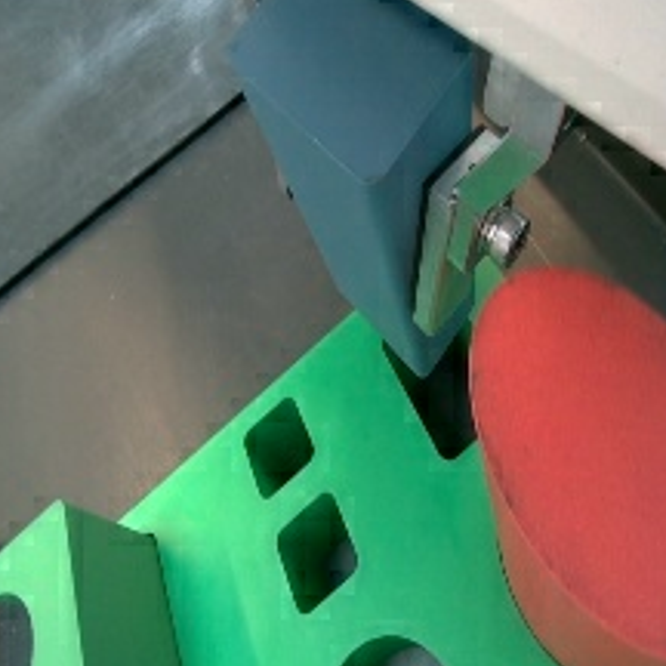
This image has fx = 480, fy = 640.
Any block in view?
Answer: Yes
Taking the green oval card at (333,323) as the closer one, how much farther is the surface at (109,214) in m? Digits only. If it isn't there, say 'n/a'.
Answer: n/a
Which is nearer to the camera, would you say: the surface at (605,161) or the surface at (35,470)?
Answer: surface at (605,161)
